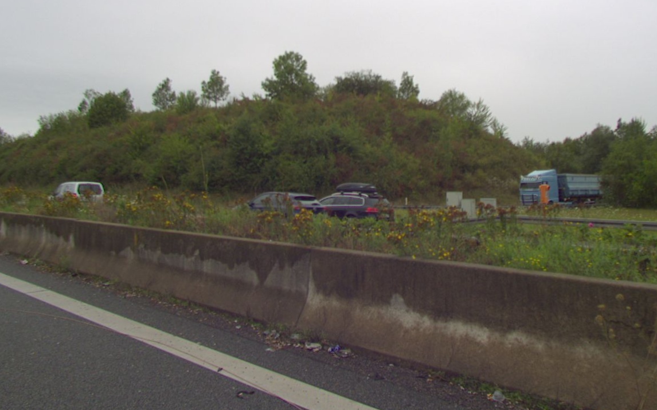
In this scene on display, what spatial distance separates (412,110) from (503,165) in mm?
14632

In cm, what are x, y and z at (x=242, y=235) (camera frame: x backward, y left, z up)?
(-701, 104, -35)

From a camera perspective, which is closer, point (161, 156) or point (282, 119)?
point (161, 156)

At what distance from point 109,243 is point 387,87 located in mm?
73023

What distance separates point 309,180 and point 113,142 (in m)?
30.3

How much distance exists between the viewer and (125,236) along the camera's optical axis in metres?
8.33

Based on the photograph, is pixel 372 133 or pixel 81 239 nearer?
pixel 81 239

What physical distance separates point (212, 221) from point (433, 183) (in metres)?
54.1

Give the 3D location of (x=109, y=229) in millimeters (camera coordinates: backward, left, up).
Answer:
(-8754, 3316, -348)

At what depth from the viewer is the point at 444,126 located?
2825 inches

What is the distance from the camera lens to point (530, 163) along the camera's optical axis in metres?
75.5

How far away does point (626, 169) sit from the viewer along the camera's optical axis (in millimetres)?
45828

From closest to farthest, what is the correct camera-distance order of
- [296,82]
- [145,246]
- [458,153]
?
[145,246]
[458,153]
[296,82]

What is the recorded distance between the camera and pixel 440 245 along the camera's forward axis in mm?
4913

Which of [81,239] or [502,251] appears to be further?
[81,239]

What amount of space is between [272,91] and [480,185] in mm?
30218

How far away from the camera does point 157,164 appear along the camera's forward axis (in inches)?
2535

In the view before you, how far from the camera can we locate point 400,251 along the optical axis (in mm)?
5432

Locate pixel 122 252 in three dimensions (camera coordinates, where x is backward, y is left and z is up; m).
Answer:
(-8.37, 2.97, -0.66)

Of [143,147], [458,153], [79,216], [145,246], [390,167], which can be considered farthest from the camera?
[143,147]

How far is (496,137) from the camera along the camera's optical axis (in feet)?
239

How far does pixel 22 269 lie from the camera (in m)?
9.86

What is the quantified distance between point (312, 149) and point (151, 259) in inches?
2047
